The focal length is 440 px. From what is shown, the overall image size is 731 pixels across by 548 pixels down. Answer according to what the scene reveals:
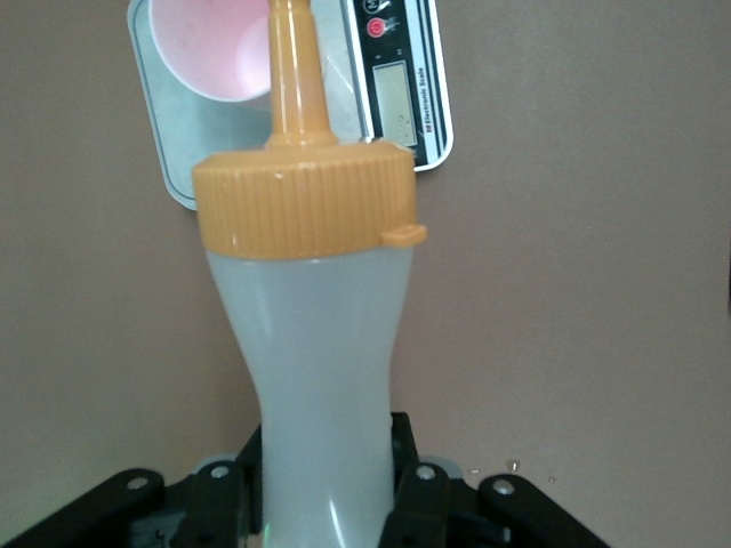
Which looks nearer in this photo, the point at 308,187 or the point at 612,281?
the point at 308,187

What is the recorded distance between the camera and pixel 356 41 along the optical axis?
0.28 m

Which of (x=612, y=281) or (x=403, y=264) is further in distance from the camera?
(x=612, y=281)

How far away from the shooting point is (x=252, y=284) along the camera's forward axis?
0.09 metres

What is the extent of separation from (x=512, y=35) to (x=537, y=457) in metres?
0.31

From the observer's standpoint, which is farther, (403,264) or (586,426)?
(586,426)

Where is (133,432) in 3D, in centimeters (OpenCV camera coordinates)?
(-20.9, 13.9, 38.9)

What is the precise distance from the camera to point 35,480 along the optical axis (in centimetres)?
41.3

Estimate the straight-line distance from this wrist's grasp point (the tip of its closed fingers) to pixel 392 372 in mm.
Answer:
187

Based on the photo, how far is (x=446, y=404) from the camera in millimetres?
347

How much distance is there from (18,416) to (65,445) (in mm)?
51

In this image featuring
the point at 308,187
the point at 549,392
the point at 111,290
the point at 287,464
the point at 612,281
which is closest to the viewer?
the point at 308,187

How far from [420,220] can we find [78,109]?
0.913ft

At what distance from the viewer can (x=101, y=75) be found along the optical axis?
0.33m

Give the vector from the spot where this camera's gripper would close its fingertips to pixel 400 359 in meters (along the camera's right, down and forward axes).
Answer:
(0.036, 0.005, 0.181)

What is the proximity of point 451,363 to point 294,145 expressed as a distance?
276mm

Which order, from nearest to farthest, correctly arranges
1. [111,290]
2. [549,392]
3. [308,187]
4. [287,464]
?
[308,187], [287,464], [549,392], [111,290]

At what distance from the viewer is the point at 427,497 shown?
4.14 inches

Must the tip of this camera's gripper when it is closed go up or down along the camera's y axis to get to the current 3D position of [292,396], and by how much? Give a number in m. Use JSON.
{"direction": "up", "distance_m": 0.032}

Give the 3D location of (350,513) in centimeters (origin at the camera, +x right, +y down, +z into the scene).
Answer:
(-0.5, 6.1, 11.3)

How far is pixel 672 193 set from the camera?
0.30m

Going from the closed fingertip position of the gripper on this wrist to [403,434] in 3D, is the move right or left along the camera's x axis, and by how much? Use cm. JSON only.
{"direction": "right", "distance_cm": 2.2}

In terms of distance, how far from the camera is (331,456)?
108 millimetres

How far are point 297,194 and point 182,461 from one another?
0.38 meters

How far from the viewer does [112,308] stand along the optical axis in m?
0.37

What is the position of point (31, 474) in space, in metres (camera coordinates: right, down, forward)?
(-0.316, 0.187, 0.412)

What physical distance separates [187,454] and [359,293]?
0.36 meters
